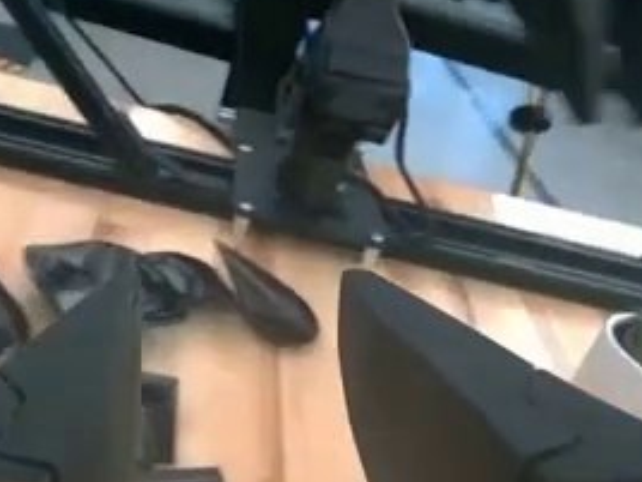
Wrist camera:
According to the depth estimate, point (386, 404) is 3.6 inches from the camera.
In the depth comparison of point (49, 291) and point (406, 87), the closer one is point (49, 291).
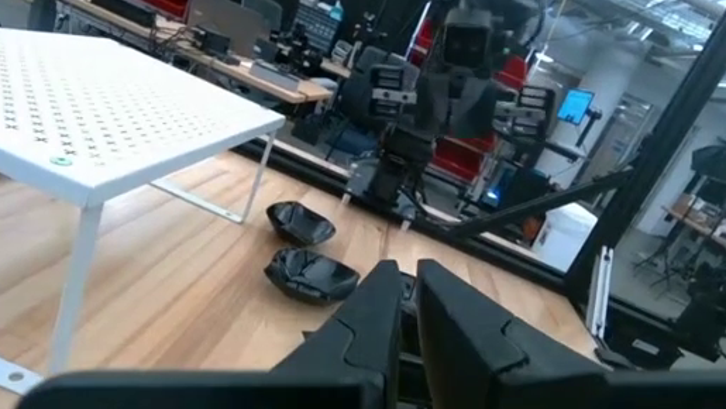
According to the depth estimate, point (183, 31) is 91.1 inches from the camera.
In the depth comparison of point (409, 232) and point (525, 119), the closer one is point (525, 119).
